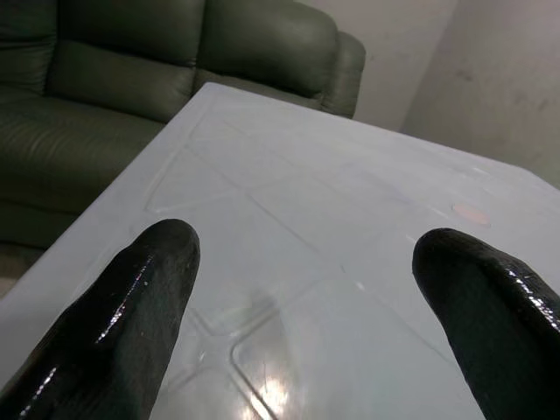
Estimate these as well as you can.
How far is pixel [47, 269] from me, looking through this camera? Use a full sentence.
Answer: In camera coordinates, pixel [47, 269] has a depth of 181 millimetres.
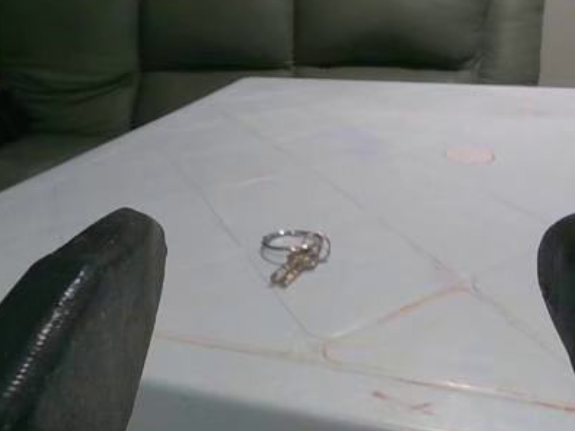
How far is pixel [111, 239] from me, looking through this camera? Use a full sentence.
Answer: In camera coordinates, pixel [111, 239] has a depth of 85 millimetres.
